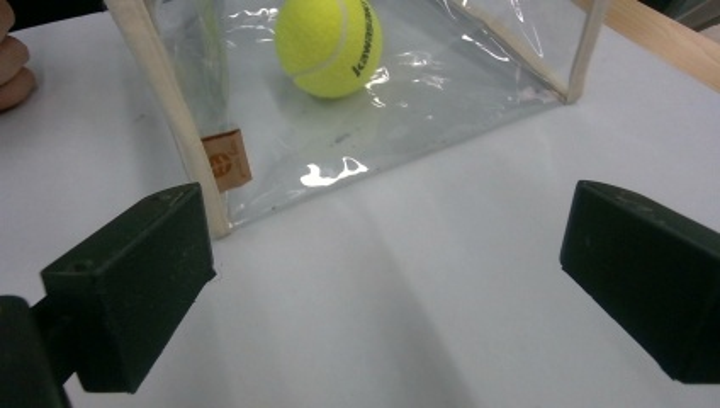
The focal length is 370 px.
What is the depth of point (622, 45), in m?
0.29
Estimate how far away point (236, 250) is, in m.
0.19
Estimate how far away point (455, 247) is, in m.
0.19
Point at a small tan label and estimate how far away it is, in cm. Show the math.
Position in the image: (226, 157)
Opposite edges: (212, 165), (245, 154)
Span in pixels = sqrt((245 - 212)**2 + (165 - 154)**2) = 35 px
Actual span ~ 1.6 cm
Distance from the camera = focal length * actual span / span in pixels = 370 * 1.6 / 35 = 16.9 cm
